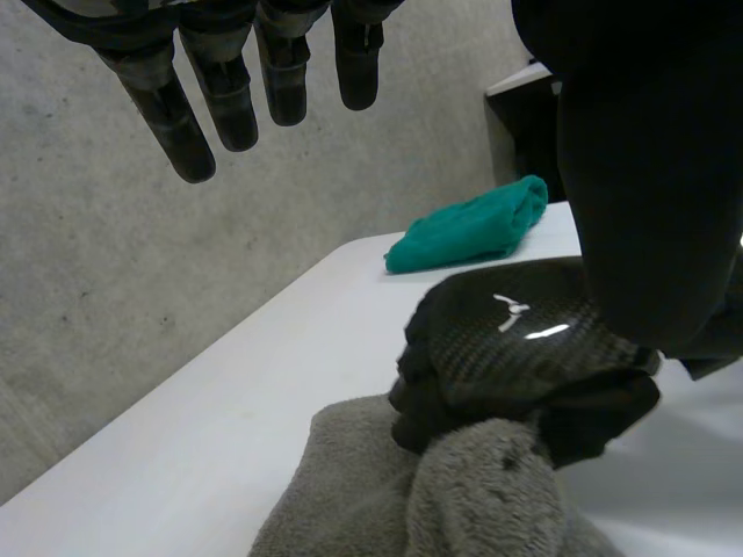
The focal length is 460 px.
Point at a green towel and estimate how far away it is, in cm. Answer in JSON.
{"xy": [485, 226], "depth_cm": 60.5}
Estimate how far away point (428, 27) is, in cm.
137.8
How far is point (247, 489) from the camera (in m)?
0.38
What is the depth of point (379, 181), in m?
1.14
